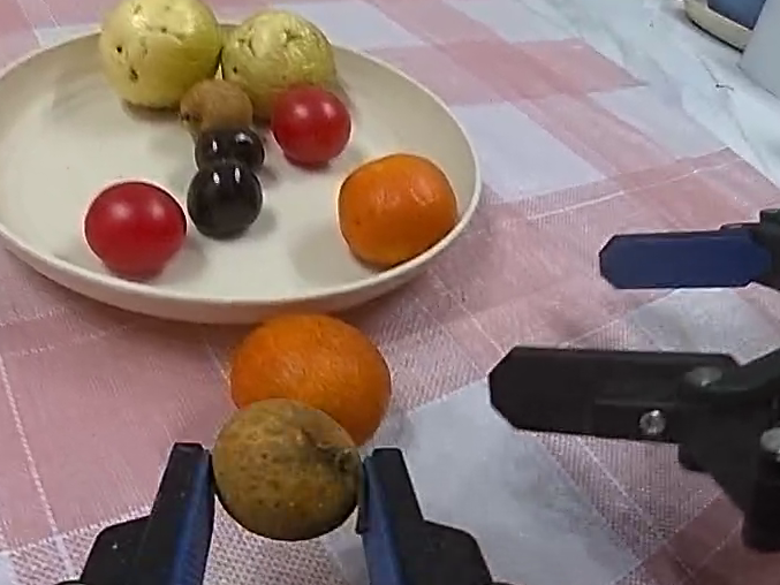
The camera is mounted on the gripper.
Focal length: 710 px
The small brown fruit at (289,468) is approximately 25 mm in width.
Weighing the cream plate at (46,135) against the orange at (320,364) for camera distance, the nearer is the orange.
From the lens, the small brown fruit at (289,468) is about 112 mm away.
